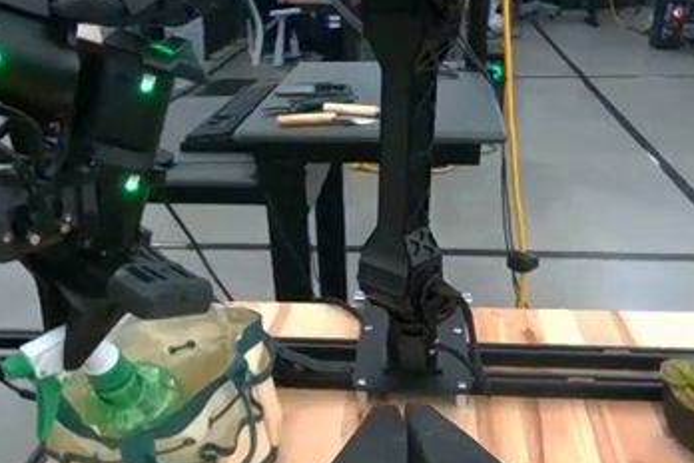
Query: For moving the translucent green bottle to the gardening bag @ (x=164, y=460), state the direction in the image: up or down.
Result: down
Query: If the camera-carrying gripper advances 100 millimetres, do the fingertips stop short of the point even with the translucent green bottle? Reply YES or NO.
Result: YES
Query: If the gripper were moved to the right, would it end up farther from the gardening bag @ (x=164, y=460)? Reply YES or NO.
Result: YES
Query: gripper close to the translucent green bottle: should it move right or left to line up?
Result: left
Query: Does 100 millimetres of forward motion overshoot the gardening bag @ (x=164, y=460), in terms of where the gripper's fingertips end up? Reply YES or NO.
Result: NO
